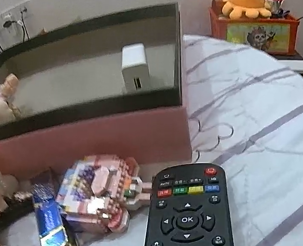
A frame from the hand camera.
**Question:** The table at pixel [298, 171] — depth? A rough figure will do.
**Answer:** I'd estimate 6 inches.

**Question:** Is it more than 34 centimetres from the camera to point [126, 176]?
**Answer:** no

